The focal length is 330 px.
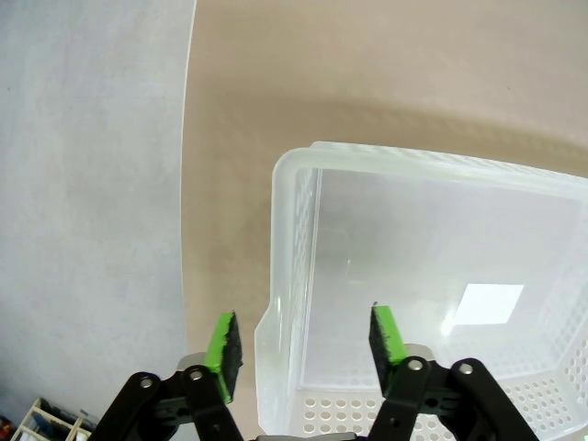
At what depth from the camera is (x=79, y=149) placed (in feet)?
3.518

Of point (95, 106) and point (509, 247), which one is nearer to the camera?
point (509, 247)

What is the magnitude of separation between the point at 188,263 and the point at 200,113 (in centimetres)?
9.3

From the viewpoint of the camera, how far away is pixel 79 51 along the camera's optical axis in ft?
3.010

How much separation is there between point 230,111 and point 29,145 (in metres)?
1.453

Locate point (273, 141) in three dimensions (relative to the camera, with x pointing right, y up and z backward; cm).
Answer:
(-1.1, 4.3, -16.9)

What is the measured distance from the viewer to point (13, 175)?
1137mm

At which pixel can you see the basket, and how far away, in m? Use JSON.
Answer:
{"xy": [294, 249], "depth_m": 0.118}

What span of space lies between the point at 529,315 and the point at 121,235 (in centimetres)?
132.9

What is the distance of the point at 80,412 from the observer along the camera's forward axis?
1911mm

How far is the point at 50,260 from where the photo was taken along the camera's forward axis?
4.288 ft

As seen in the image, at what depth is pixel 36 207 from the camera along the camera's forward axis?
119.2 centimetres

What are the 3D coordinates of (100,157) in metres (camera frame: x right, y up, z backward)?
(-0.721, 0.253, -1.083)

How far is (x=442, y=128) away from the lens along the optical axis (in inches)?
6.27

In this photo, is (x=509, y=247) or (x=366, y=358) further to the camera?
(x=366, y=358)

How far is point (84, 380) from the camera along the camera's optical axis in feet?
5.578

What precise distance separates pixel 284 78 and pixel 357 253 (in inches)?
4.14

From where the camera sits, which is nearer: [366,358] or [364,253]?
[364,253]
